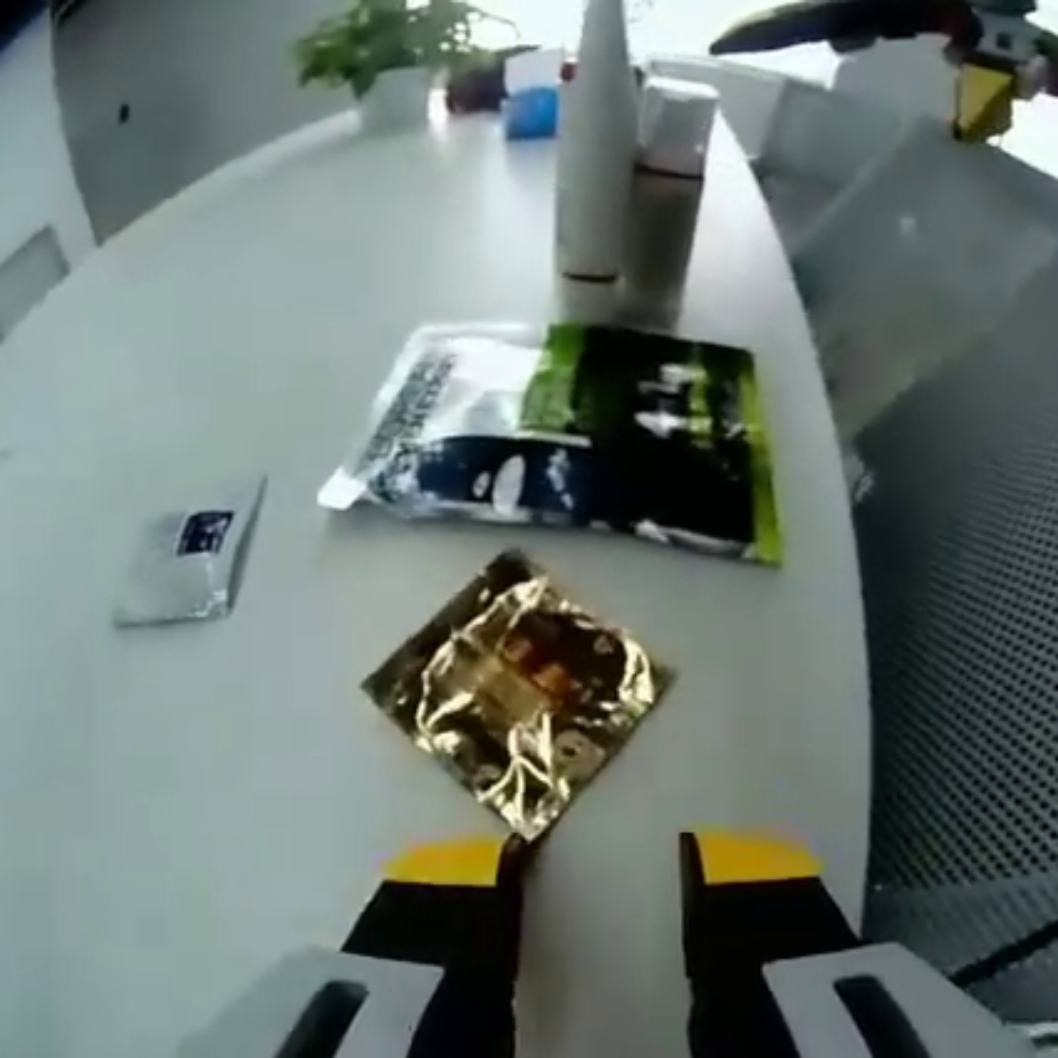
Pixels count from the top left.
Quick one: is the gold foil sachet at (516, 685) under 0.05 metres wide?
No.
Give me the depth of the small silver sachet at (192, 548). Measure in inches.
6
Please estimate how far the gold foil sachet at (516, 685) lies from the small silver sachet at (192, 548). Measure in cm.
14
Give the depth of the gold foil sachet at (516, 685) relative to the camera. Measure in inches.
6
